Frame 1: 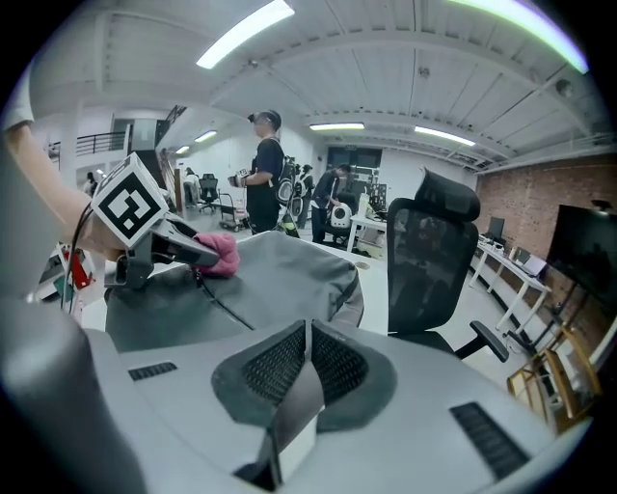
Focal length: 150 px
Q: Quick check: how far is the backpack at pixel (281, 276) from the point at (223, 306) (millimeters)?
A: Roughly 122mm.
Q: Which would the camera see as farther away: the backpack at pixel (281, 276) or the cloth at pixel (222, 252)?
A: The backpack.
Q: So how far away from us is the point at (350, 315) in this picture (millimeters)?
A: Roughly 230mm.
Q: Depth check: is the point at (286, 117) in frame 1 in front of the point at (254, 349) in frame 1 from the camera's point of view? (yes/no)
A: No.
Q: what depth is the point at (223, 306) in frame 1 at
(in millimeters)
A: Roughly 196mm.
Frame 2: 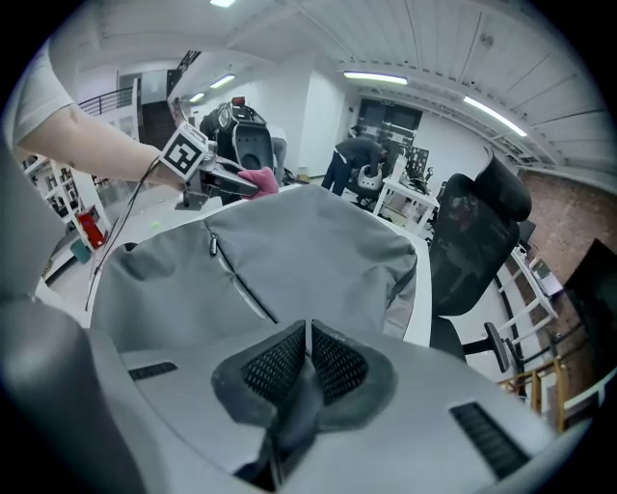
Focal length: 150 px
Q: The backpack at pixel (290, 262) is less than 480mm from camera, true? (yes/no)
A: Yes.
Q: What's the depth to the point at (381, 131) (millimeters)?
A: Roughly 3350mm.
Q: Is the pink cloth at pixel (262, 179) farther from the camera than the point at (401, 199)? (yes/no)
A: No.
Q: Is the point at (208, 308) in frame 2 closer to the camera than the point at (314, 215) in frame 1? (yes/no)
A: Yes.
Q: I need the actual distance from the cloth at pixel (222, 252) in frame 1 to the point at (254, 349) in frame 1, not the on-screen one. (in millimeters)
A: Roughly 206mm.
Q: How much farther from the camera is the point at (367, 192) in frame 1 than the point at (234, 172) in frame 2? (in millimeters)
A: 1253mm.
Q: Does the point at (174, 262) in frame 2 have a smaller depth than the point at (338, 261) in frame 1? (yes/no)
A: Yes.
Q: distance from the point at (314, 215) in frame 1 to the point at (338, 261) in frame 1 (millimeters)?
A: Roughly 2199mm.
